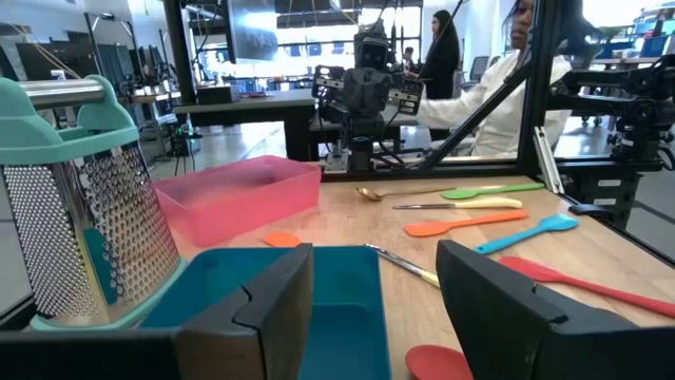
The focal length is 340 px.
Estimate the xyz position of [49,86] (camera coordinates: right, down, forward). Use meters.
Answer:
(-0.273, -0.101, 0.317)

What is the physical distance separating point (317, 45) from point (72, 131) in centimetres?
369.3

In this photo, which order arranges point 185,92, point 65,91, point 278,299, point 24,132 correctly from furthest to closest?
point 185,92
point 65,91
point 24,132
point 278,299

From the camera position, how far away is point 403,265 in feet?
1.43

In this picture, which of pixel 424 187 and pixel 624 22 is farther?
pixel 624 22

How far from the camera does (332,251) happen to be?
1.188ft

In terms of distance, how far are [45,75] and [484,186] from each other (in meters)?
4.92

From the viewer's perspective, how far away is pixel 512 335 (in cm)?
6.7

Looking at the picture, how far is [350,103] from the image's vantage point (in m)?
0.57

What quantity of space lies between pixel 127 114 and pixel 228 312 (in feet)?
1.33

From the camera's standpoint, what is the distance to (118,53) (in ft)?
13.80

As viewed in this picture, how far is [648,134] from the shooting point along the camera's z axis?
0.73m

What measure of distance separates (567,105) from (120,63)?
4.99 m

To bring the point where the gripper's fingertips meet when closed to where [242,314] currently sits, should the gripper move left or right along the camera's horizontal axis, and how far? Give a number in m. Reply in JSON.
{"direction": "left", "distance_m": 0.028}

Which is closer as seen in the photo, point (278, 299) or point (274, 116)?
point (278, 299)

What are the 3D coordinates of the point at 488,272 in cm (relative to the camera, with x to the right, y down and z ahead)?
(3.5, 1.9, 8.0)

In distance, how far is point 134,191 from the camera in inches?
14.67

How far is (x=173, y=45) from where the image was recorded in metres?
1.06

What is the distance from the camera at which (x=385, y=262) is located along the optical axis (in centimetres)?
44.9

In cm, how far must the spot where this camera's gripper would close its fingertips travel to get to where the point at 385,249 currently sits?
38.2

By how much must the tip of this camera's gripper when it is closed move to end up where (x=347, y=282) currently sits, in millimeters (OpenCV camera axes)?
(-2, 77, 261)

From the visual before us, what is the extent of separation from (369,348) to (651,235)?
108.56 inches

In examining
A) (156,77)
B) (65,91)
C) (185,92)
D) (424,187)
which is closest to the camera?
(65,91)

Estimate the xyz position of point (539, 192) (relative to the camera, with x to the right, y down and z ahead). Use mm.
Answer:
(384, -2, 654)

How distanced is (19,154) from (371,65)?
18.83 inches

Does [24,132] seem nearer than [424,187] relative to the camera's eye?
Yes

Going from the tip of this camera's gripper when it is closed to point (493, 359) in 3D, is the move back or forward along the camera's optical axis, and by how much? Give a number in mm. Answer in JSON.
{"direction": "back", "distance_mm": 35}
